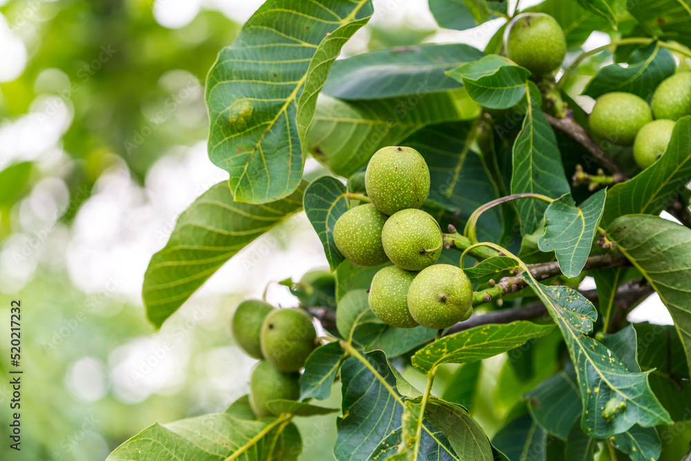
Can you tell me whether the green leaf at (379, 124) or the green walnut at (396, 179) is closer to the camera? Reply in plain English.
The green walnut is nearer the lens.
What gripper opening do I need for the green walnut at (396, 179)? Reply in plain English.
roughly 4.2 centimeters
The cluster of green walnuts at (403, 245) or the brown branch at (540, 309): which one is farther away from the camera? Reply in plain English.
It would be the brown branch.
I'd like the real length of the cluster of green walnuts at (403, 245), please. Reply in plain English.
Roughly 10.8 centimeters at its longest.
